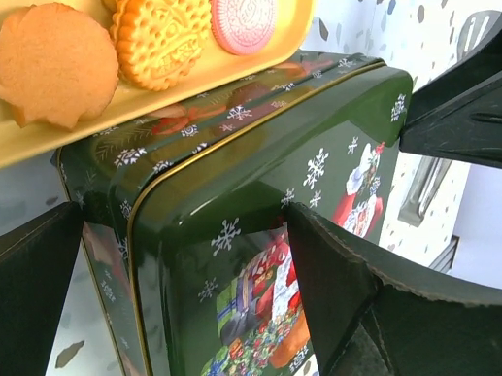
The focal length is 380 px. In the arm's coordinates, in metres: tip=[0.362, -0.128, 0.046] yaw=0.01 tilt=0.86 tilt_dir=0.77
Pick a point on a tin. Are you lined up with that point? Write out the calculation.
Tin: pixel (275, 230)
Where the gripper would land, going straight down: (182, 208)
Gap right in the picture ≈ 0.023 m
Gap up in the picture ≈ -0.005 m
Picture right, in the arm's axes = (cos(yaw), sin(yaw)) = (cos(0.01), sin(0.01)) = (1.000, 0.010)
Picture up, in the arm's axes = (-sin(yaw), cos(yaw)) = (-0.010, 1.000)
Move = gap right · picture right + gap up · picture up = 0.023 · (1.000, 0.010) + (-0.005) · (-0.010, 1.000) = (0.023, -0.005) m
Goal = tip + move = (0.362, -0.128) + (0.023, -0.005) = (0.385, -0.133) m
Distance to move = √(0.023² + (-0.005)²) = 0.024 m
Lined up (within 0.02 m)? 0.024 ≥ 0.02, so no
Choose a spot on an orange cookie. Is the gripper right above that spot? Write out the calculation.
Orange cookie: pixel (163, 26)
Where the gripper would land, going straight down: (182, 208)
Gap right in the picture ≈ 0.004 m
Gap up in the picture ≈ 0.068 m
Picture right, in the arm's axes = (cos(yaw), sin(yaw)) = (cos(0.01), sin(0.01)) = (1.000, 0.010)
Picture up, in the arm's axes = (-sin(yaw), cos(yaw)) = (-0.010, 1.000)
Move = gap right · picture right + gap up · picture up = 0.004 · (1.000, 0.010) + 0.068 · (-0.010, 1.000) = (0.003, 0.068) m
Goal = tip + move = (0.362, -0.128) + (0.003, 0.068) = (0.365, -0.060) m
Distance to move = √(0.003² + 0.068²) = 0.068 m
Lined up (within 0.02 m)? 0.068 ≥ 0.02, so no
